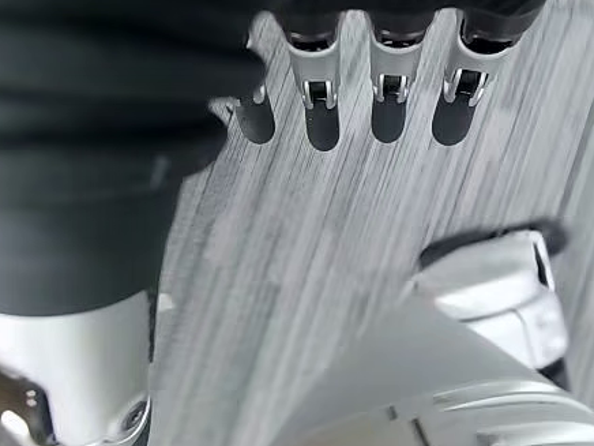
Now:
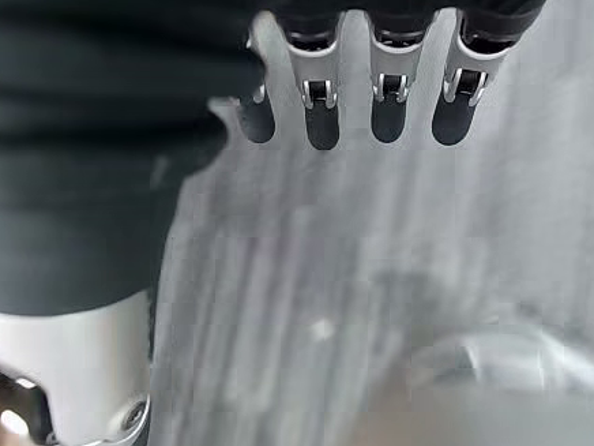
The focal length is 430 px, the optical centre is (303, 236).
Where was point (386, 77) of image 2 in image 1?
on the gripper
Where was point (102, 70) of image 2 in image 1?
on the gripper
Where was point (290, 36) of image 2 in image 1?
on the gripper
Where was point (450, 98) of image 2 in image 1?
on the gripper
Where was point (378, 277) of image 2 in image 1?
[224, 251]
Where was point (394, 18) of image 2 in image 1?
on the gripper
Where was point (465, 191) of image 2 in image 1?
[315, 180]
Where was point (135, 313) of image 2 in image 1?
on the gripper
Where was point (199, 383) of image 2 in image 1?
hidden
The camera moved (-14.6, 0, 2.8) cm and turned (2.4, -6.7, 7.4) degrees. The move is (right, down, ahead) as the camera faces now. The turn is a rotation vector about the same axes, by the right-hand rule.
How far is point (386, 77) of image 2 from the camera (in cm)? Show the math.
Same point in image 1: it moves with the camera, so can't triangulate
Depth: about 15.0 cm
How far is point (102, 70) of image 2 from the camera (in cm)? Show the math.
Same point in image 1: it moves with the camera, so can't triangulate
Depth: about 4.6 cm
